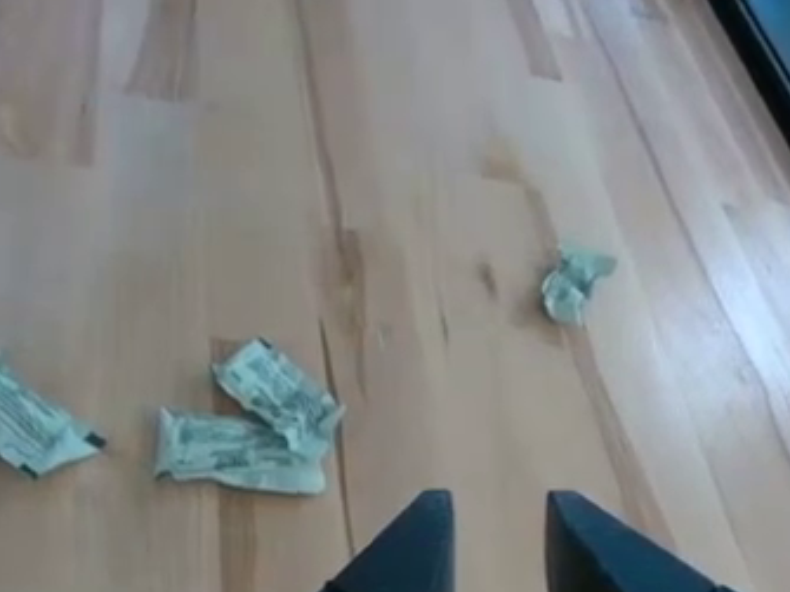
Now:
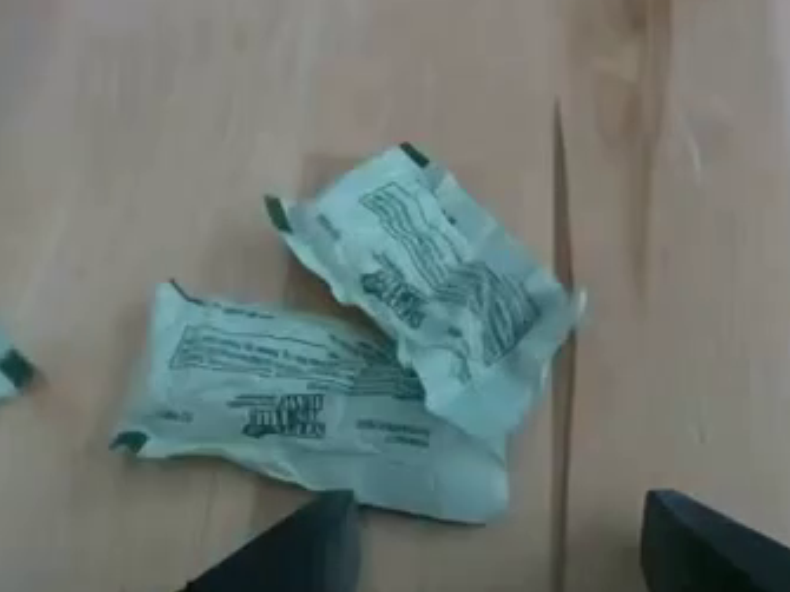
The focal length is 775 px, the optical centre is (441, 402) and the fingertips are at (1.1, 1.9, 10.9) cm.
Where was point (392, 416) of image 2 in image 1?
[276, 454]
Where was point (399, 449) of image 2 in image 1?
[281, 468]
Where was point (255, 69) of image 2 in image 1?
[178, 298]
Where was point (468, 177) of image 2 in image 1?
[288, 352]
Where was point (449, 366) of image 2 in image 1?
[295, 433]
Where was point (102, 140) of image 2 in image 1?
[111, 335]
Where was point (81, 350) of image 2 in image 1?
[122, 431]
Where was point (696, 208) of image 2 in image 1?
[383, 361]
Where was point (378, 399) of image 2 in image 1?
[269, 449]
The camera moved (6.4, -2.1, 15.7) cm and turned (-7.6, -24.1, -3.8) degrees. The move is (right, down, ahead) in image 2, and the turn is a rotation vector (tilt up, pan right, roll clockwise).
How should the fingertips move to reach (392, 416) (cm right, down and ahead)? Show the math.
In image 1: (276, 454)
Lens distortion: small
Corrected for the turn = (276, 454) rotated by (7.6, 24.1, 3.8) degrees = (608, 350)
Shift in x = 608 - 392 = 216 px
Pixels from centre = 608 - 441 = 167 px
Depth = (focal length * move right - pixels from centre * move ahead) / shift = (775 * 6.4 - 167 * 15.7) / 216 = (4960 - 2621.9) / 216 = 2338.1 / 216 = 10.8 cm
Right of the camera = (x - centre x) * depth / focal length = (392 - 441) * 10.8 / 775 = -0.7 cm
Down from the camera = (y - centre y) * depth / focal length = (416 - 402) * 10.8 / 775 = 0.2 cm
From the fingertips = (right, down, depth) - fingertips = (-0.7, 0.2, 10.8) - (1.1, 1.9, 10.9) = (-1.8, -1.7, -0.1) cm
If I closed now, would that point be between the fingertips? maybe
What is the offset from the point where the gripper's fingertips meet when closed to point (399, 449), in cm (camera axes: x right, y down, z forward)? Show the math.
In image 1: (281, 468)
Lens distortion: small
Corrected for the turn = (281, 468) rotated by (7.6, 24.1, 3.8) degrees = (612, 364)
Shift in x = 612 - 399 = 213 px
Pixels from centre = 612 - 441 = 171 px
Depth = (focal length * move right - pixels from centre * move ahead) / shift = (775 * 6.4 - 171 * 15.7) / 213 = (4960 - 2684.7) / 213 = 2275.3 / 213 = 10.7 cm
Right of the camera = (x - centre x) * depth / focal length = (399 - 441) * 10.7 / 775 = -0.6 cm
Down from the camera = (y - centre y) * depth / focal length = (449 - 402) * 10.7 / 775 = 0.6 cm
From the fingertips = (right, down, depth) - fingertips = (-0.6, 0.6, 10.7) - (1.1, 1.9, 10.9) = (-1.7, -1.3, -0.2) cm
If I closed now, would that point be between the fingertips? maybe
